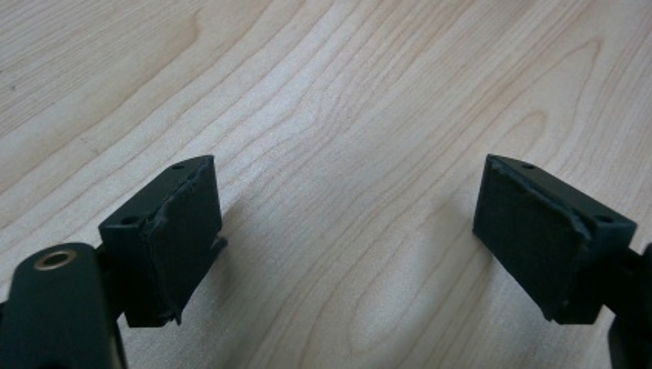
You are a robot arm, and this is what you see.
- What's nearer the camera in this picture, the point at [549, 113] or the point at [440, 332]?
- the point at [440, 332]
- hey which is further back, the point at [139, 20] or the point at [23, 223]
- the point at [139, 20]
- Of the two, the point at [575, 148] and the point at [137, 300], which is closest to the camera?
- the point at [137, 300]
